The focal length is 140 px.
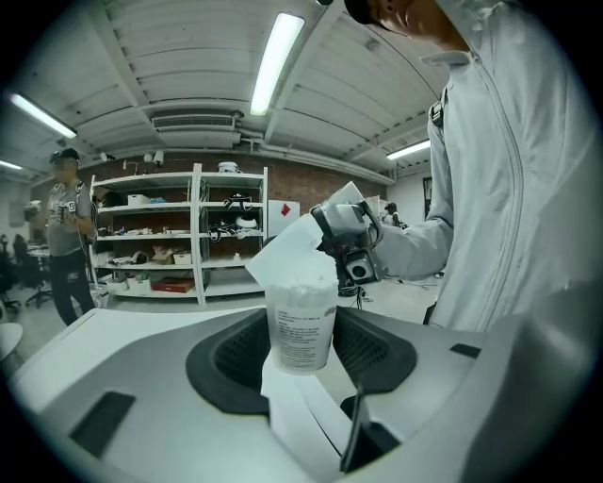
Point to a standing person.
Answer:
[69,235]

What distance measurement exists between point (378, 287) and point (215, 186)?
148.01 inches

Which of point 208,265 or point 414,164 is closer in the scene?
point 208,265

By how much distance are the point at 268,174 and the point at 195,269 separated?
7.359 feet

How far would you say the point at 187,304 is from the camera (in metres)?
1.759

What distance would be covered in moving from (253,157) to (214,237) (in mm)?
1876

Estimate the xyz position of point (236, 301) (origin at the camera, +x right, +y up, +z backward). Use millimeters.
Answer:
(-1028, -1014, -2070)

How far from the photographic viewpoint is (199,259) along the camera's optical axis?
1763 mm

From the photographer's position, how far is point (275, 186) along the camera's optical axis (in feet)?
9.496

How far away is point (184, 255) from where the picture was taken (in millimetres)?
1696

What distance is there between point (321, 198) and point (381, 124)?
6.640ft

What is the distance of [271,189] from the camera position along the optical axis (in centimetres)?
286.7

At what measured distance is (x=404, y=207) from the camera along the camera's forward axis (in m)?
4.088

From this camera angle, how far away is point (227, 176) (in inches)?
75.38

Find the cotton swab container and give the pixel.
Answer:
[301, 325]

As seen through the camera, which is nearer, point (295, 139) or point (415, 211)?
point (295, 139)

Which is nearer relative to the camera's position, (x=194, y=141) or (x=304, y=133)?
(x=194, y=141)

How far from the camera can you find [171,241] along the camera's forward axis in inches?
78.09

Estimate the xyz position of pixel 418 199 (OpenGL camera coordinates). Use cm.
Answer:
(375.0, 122.3, -369.1)
